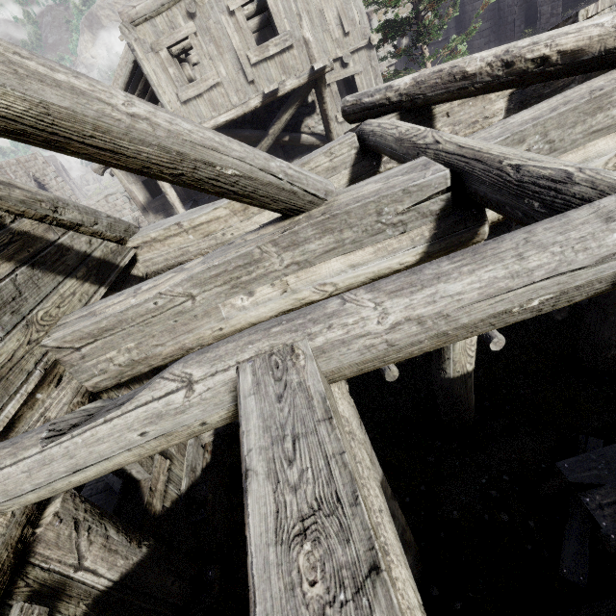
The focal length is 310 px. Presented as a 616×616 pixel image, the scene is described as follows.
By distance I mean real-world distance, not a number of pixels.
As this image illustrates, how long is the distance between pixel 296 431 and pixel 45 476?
1.48m

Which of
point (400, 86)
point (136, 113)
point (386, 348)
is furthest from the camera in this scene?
point (400, 86)

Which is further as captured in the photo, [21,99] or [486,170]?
[486,170]

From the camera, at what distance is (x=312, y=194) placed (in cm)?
282

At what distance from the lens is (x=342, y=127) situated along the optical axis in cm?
1215

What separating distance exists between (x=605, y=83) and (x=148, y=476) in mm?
6373

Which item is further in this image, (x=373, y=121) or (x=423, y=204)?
(x=373, y=121)

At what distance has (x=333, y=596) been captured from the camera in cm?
79

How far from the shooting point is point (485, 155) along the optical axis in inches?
94.2

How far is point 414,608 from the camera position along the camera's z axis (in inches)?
41.7

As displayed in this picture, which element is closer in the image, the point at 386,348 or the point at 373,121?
the point at 386,348

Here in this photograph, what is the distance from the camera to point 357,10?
10.3 metres

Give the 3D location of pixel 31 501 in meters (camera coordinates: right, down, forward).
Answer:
(-1.57, 1.10, 1.74)

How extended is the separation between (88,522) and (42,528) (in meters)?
0.37

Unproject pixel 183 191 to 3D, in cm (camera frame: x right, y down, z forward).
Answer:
(-610, -572, 1508)

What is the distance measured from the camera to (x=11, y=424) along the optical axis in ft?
8.39

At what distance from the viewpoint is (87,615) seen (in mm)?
2535

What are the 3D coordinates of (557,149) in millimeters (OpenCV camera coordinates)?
(2274, -1442, 2805)

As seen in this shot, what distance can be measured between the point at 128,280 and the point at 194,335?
2476mm

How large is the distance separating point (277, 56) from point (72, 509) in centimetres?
1109

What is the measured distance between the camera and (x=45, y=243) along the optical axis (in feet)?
11.4

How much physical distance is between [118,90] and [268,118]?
1132cm

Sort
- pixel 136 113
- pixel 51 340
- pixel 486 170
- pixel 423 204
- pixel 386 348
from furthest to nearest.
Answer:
pixel 51 340 → pixel 423 204 → pixel 486 170 → pixel 136 113 → pixel 386 348
